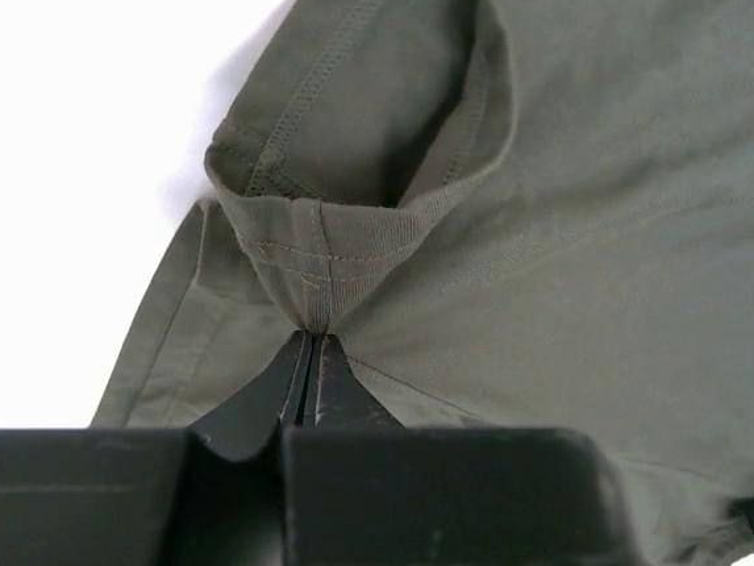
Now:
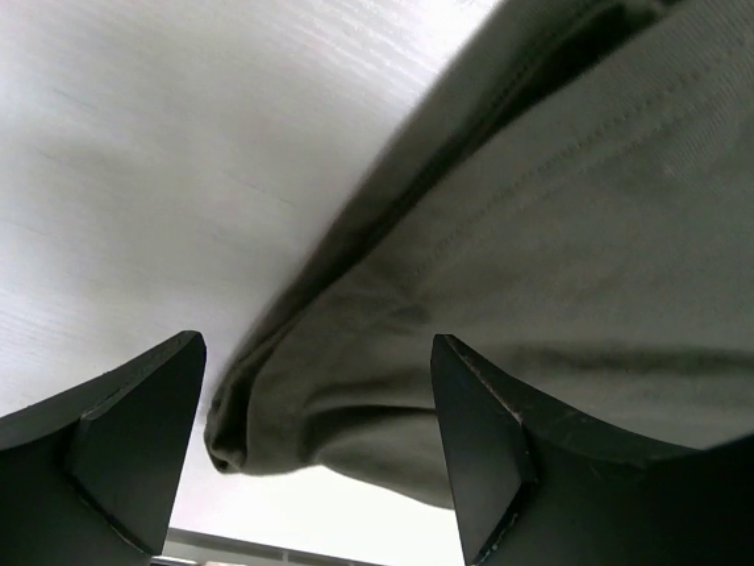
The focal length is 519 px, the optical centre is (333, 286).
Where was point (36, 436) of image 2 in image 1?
on the gripper
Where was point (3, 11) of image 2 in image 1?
out of view
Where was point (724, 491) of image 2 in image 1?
on the gripper
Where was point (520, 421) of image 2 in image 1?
on the gripper
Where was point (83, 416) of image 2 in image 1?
on the gripper
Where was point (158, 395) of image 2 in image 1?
on the gripper
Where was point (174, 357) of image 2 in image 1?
on the gripper
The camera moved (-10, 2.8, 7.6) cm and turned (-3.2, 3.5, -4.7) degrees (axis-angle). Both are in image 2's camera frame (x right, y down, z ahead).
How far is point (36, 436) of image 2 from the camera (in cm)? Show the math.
Match in image 1: it moves with the camera, so can't triangulate
Depth ~ 7.4 cm
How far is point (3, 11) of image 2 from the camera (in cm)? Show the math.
Match in image 1: out of view, so can't triangulate
Depth ~ 11.3 cm
